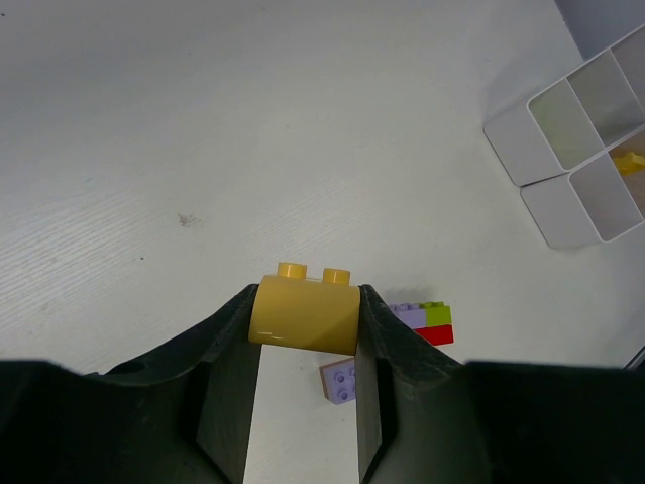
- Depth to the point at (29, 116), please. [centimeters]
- 32.7 cm
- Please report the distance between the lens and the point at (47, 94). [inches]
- 13.1 in
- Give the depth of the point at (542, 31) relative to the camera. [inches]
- 22.2 in
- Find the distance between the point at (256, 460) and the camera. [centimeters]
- 35.3 cm
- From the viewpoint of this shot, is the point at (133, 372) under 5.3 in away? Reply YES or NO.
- YES
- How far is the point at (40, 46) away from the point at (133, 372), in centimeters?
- 39.0 cm
